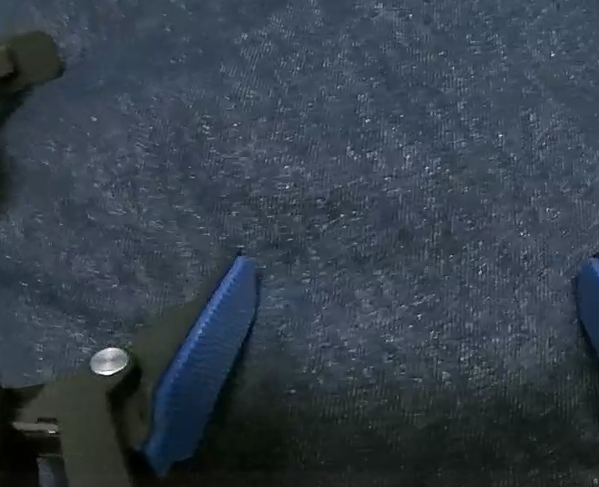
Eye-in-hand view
Question: Camera-to-dark blue denim garment at (381,99) range, in cm? Use a full sentence.
Answer: In this image, the depth of the dark blue denim garment at (381,99) is roughly 12.6 cm.

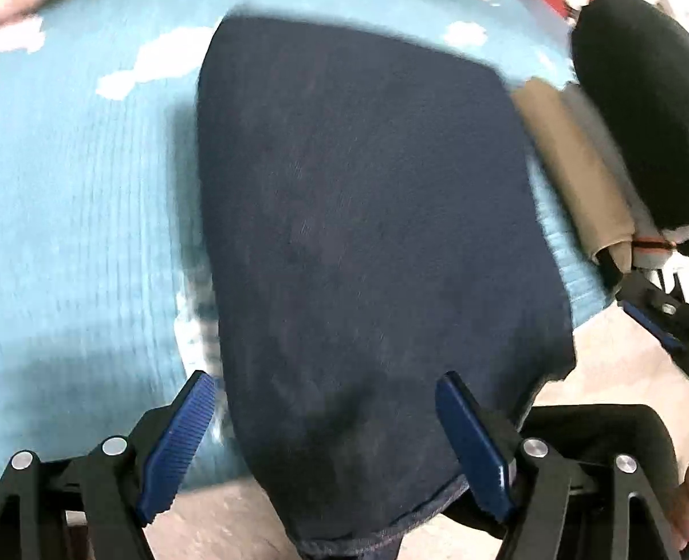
Question: Camera-to-teal quilted bedspread at (39,213) range, in cm? Use a full sentence.
Answer: In this image, the depth of the teal quilted bedspread at (39,213) is roughly 17.6 cm.

